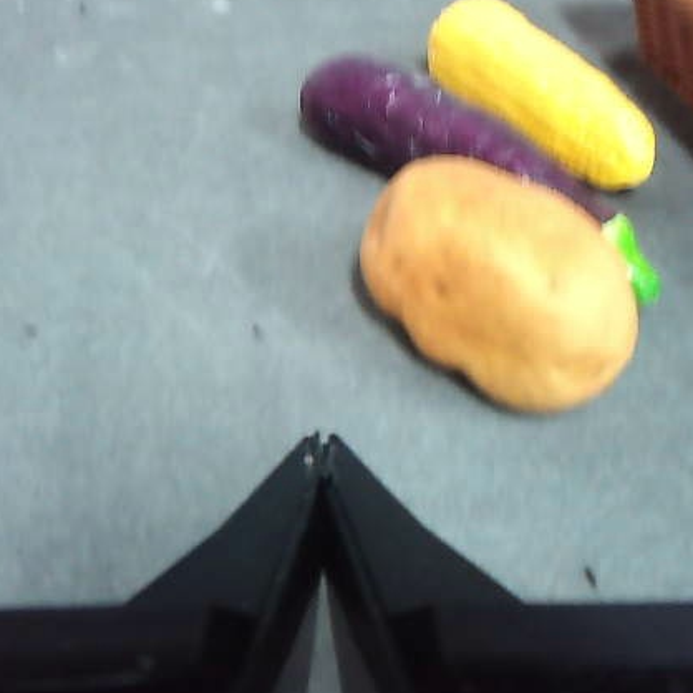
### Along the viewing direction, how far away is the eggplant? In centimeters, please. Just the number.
30.1

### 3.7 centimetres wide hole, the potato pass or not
no

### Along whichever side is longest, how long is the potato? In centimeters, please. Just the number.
9.0

